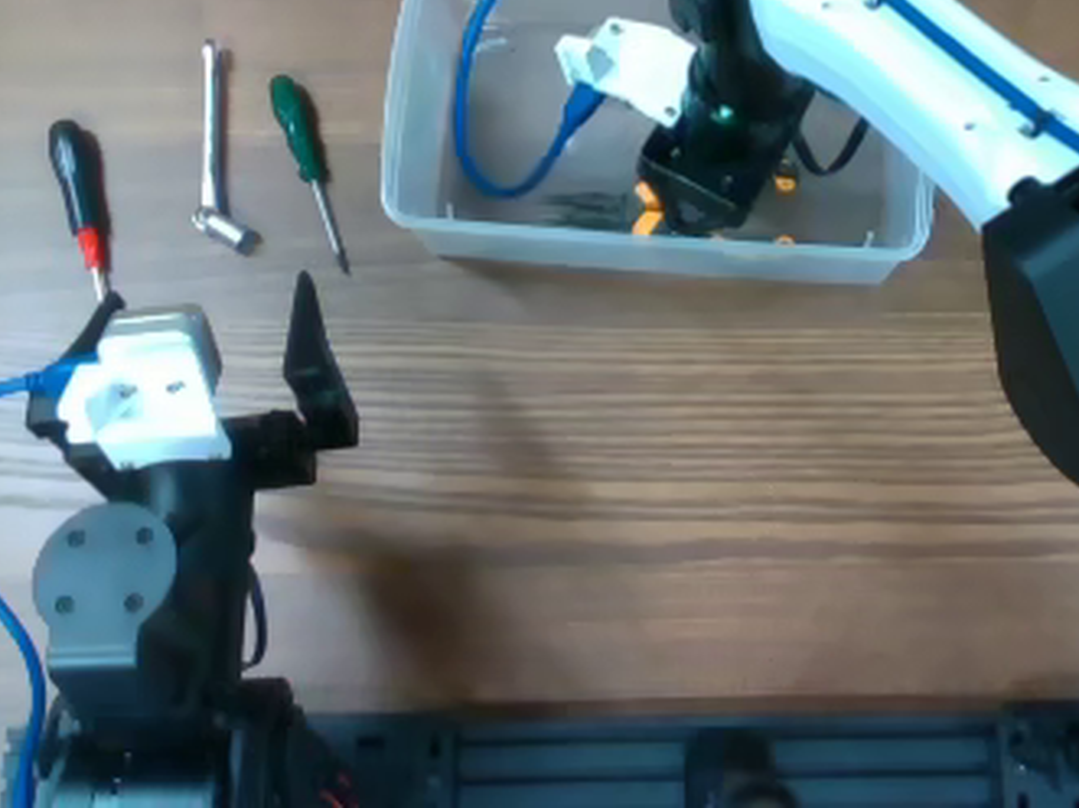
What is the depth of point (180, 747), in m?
0.623
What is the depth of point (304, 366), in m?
0.699
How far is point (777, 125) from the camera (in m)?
0.778
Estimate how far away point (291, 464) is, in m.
0.713
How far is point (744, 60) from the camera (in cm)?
72.5
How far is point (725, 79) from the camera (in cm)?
74.5
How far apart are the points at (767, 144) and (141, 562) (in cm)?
37.6
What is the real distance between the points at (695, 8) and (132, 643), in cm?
34.8
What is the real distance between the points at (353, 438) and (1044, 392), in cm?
35.7
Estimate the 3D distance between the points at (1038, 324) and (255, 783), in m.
0.388
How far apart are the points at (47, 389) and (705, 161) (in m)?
0.345
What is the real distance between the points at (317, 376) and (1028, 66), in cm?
35.5
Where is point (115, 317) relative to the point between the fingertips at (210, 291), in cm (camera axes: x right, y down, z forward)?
-4.7, 1.3, -0.3
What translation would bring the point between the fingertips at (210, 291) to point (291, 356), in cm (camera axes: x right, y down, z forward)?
5.6, 2.8, -5.6
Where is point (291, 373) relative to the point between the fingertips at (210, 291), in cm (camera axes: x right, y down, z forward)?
5.8, 3.5, -6.4
